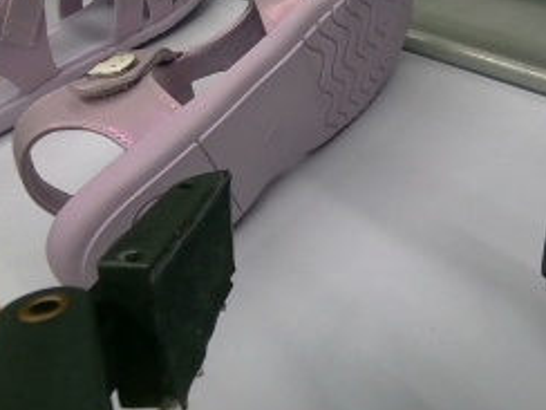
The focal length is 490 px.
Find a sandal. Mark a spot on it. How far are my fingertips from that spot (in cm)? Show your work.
Where the fingertips would meet: at (380, 194), depth ≈ 11.2 cm
Sandal: at (305, 59), depth ≈ 16.5 cm
Ahead = object depth - fingertip depth = 16.5 - 11.2 = 5.3 cm
Right of the fingertips ≈ -2.1 cm
Down from the fingertips ≈ -4.2 cm
Distance = sqrt(ahead^2 + right^2 + down^2) = sqrt(5.3^2 + (-2.1)^2 + (-4.2)^2) = 7.1 cm
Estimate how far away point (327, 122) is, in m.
0.196
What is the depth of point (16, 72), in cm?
24.9
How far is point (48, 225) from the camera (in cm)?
20.2
